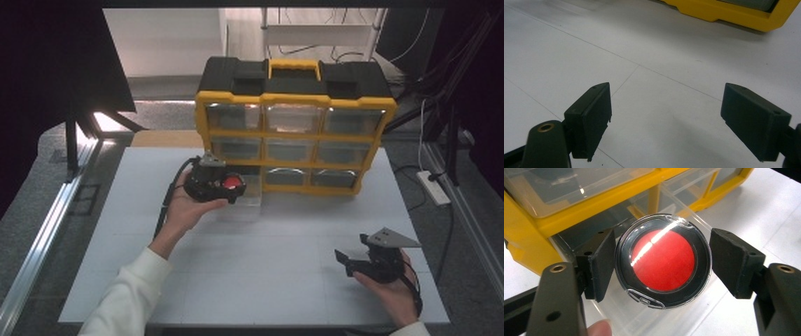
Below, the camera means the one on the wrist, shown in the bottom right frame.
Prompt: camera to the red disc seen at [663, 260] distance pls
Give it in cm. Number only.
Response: 8.9

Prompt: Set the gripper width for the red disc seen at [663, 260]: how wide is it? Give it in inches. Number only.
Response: 1.4

